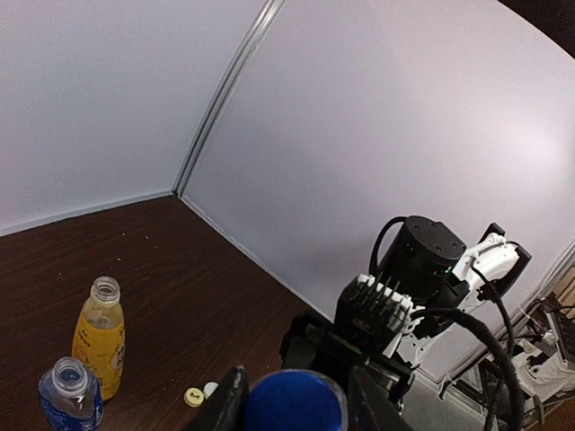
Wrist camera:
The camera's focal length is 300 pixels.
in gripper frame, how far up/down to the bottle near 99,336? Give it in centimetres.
down 12.3

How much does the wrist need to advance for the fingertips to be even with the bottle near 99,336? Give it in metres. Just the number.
0.119

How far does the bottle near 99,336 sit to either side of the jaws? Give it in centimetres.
left 20.6

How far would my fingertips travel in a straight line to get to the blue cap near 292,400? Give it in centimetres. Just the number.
1.5

